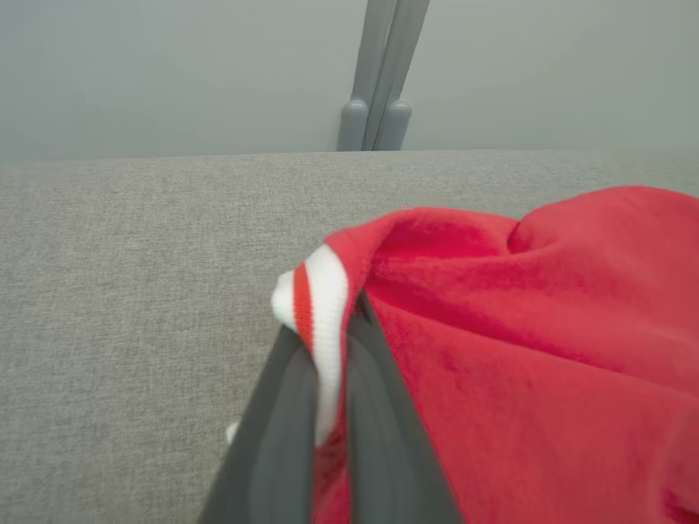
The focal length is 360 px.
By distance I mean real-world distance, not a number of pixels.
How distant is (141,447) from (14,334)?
0.08m

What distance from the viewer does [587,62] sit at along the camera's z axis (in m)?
0.52

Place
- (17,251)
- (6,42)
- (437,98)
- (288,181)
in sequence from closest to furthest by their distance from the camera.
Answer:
(17,251)
(288,181)
(6,42)
(437,98)

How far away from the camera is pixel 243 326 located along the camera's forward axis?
0.16 m

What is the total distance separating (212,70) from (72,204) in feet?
1.07

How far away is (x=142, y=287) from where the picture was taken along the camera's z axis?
161mm

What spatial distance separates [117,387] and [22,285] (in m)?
0.07

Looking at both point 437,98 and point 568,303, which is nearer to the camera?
point 568,303

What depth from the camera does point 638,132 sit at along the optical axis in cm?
66.7

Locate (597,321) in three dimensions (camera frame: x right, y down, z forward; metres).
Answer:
(0.108, 0.026, 0.163)

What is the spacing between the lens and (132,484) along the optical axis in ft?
0.39

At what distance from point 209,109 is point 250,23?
13.1 centimetres

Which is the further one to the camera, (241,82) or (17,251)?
(241,82)

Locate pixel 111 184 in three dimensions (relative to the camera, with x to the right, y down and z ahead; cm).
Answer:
(-14.4, -4.7, 20.0)

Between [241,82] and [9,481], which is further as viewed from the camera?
[241,82]

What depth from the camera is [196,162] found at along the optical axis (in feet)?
0.74

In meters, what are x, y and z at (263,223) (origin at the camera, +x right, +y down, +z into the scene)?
(-0.049, -0.022, 0.197)

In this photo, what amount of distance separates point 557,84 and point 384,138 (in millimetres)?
269

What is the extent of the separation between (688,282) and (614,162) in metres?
0.16

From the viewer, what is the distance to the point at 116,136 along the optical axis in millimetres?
478

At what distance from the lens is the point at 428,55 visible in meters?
0.47

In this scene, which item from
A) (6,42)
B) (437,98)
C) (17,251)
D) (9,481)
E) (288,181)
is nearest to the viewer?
(9,481)

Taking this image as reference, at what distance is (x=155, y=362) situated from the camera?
0.14 m
